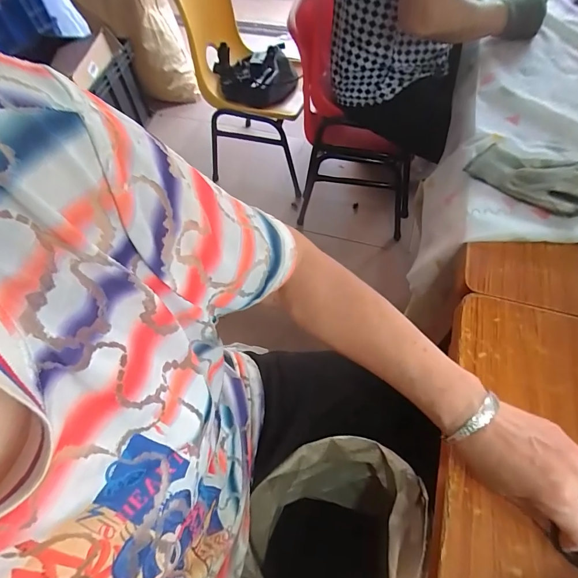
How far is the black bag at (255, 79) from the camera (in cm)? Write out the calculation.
Edges: (214, 73), (296, 73)
Real size ≈ 27.8 cm
Size in the image = 296 − 214 = 82 px
Focal length ≈ 360 px
Distance = focal length × real size / size in the image = 360 × 27.8 / 82 = 122.0 cm
